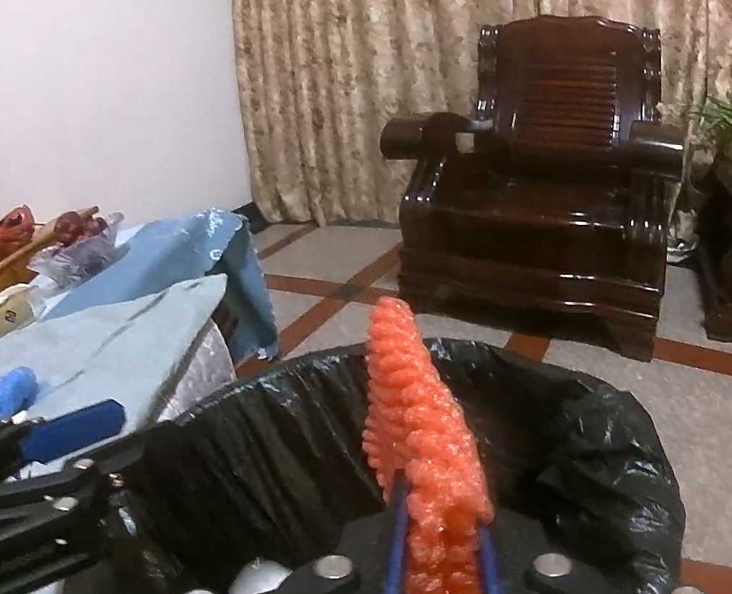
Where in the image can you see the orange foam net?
(433, 489)

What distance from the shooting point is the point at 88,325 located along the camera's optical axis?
588 mm

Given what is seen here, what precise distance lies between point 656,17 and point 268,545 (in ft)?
6.36

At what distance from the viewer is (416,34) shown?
1831 mm

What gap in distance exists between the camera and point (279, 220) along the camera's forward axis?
273.7cm

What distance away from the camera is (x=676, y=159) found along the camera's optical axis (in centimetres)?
79.4

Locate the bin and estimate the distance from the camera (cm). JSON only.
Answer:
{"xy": [586, 424], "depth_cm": 21.3}

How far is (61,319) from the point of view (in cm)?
65.0

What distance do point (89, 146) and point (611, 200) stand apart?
7.212 feet

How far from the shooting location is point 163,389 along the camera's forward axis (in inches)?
14.83

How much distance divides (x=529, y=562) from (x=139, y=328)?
1.836 feet

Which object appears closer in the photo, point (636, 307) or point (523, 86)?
point (636, 307)

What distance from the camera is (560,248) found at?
3.512 ft

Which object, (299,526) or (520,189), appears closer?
(299,526)

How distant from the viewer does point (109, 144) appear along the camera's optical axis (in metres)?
1.85

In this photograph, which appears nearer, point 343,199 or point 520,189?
point 520,189

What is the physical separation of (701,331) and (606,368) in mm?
413

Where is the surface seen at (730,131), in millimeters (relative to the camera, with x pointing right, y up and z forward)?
(1130, 610, 1023)

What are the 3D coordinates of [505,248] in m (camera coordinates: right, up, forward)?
(0.371, 0.138, 1.161)
